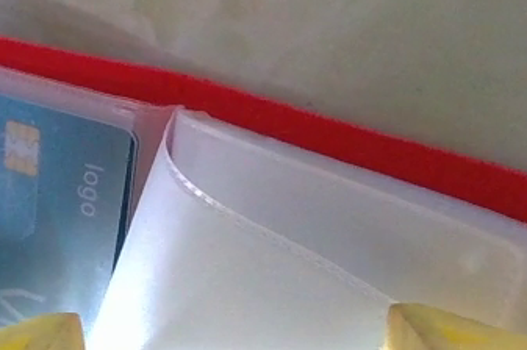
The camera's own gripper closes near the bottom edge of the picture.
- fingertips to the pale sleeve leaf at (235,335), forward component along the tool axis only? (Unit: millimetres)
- Still 13 mm.
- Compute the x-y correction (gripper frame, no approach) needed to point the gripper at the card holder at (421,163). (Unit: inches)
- Go 1.2 in right and 0.9 in up.
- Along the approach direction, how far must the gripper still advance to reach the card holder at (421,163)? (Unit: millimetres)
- 14 mm from the fingertips.
